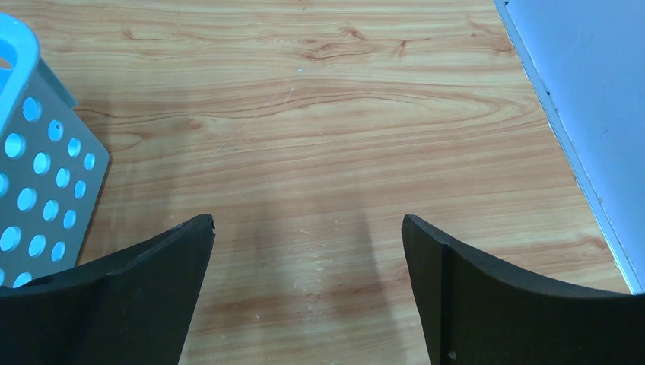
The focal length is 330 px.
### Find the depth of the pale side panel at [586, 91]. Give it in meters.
0.288 meters.

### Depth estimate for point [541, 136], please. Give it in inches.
9.8 inches.

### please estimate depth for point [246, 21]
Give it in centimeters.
24.1 centimeters.

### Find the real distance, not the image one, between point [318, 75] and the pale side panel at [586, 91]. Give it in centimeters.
24.5 centimeters.

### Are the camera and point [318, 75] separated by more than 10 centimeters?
Yes.

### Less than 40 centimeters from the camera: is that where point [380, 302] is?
Yes.

